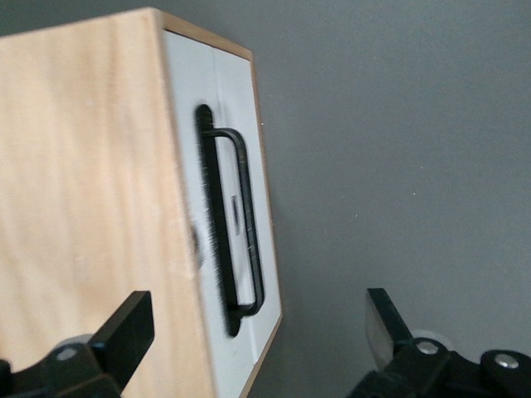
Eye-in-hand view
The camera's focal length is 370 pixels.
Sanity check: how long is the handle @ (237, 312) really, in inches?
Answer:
6.6
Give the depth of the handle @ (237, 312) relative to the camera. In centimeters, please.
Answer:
32.3
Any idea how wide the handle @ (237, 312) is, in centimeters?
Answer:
3.6
